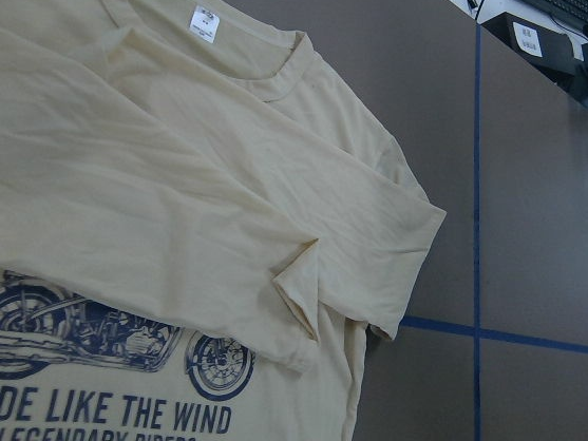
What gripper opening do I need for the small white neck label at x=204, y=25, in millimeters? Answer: I'd say 20 millimeters.
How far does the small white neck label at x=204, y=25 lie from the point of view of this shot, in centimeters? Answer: Maybe 37.8 centimeters.
